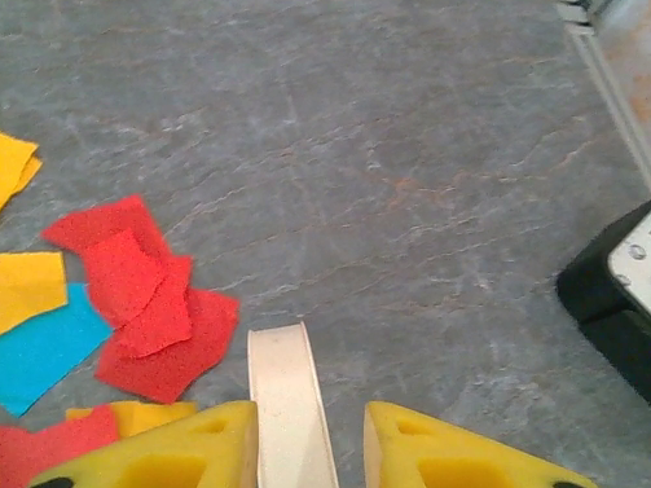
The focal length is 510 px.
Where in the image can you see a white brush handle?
(289, 405)

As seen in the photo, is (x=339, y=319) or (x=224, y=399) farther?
(x=339, y=319)

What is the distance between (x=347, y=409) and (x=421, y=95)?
23.4 cm

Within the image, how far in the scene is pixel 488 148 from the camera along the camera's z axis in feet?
1.204

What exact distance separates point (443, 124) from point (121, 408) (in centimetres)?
27.8

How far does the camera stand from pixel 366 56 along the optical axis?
38.0 cm

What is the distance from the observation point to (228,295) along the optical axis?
271 mm

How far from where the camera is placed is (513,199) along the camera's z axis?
0.351 meters

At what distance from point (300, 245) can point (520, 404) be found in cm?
15.2

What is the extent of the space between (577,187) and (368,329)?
204 millimetres

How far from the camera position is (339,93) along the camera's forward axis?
0.356m

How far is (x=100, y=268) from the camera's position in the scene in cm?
25.9

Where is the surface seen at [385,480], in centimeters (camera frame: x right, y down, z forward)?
(0.8, 3.4, 7.2)

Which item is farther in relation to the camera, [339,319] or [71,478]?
[339,319]

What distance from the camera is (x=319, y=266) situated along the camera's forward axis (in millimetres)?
292

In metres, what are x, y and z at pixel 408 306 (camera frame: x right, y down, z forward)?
(0.048, 0.036, 0.295)

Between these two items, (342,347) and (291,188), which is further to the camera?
(291,188)

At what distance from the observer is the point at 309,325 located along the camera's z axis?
0.275 metres
